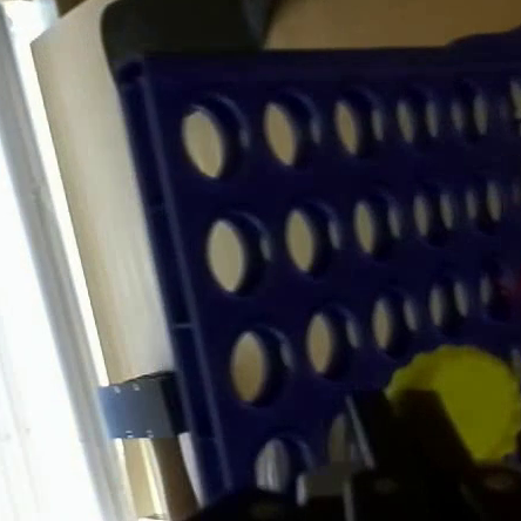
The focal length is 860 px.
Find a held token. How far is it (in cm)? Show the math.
Location: (478, 398)
Opposite edges: (414, 357), (520, 433)
Apparent size = sqrt((520 - 414)^2 + (433 - 357)^2) = 130 px
Physical size: about 2.6 cm
Depth = focal length * physical size / apparent size = 860 * 2.6 / 130 = 17.2 cm
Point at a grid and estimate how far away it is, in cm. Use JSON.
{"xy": [262, 191], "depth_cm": 26.2}
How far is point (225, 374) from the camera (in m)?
0.25
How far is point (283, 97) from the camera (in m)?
0.27
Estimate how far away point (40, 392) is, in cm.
78.9
